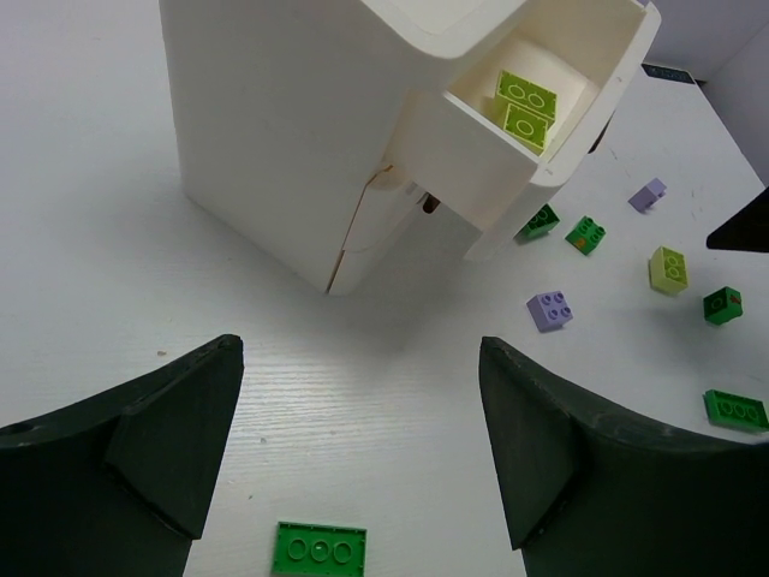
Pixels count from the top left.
Question: Assuming identical actual sizes, which would cover more pixels: the green brick at 308,549 or the dark green lego at 722,305?
A: the green brick B: the dark green lego
Answer: A

Question: Would cropping away the right half of this picture keep the yellow-green lego at 668,277 in view?
A: yes B: no
Answer: B

Question: If the yellow-green lego at 668,277 were nudged slightly to the left in the image, would the gap between it and the green brick at 308,549 in the photo shrink?
A: no B: yes
Answer: B

Question: With two side-by-side cameras at this spot, which would have the smaller pixel offset between views: the green brick at 308,549 or the yellow-green lego at 668,277?
A: the yellow-green lego B: the green brick
Answer: A

Question: Which side of the green brick at 308,549, right or left from the camera's view, is farther from the purple brick at 550,313 for a hand to reach in?
A: left B: right
Answer: A

Question: Pushing the purple brick at 550,313 from its left side in the image, would it travel toward the middle or the edge of the photo?
A: the edge B: the middle
Answer: A

